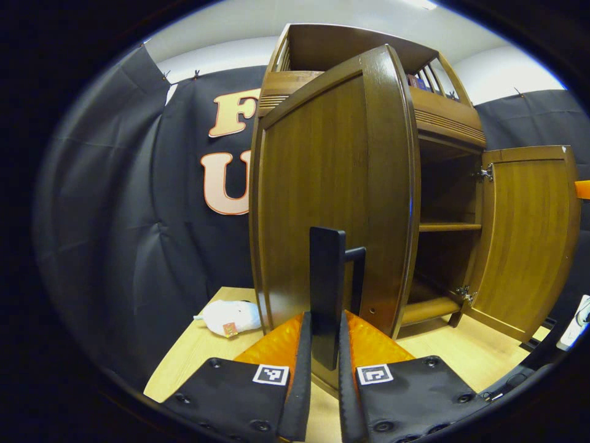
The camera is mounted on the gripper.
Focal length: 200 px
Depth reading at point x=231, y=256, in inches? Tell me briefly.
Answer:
The distance between the lens and point x=231, y=256 is 35.0 inches.
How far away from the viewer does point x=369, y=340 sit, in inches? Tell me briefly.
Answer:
The camera sees point x=369, y=340 at a depth of 3.4 inches.
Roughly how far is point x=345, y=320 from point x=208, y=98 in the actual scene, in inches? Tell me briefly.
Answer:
Measured in 3D, the distance from point x=345, y=320 to point x=208, y=98 is 46.4 inches.
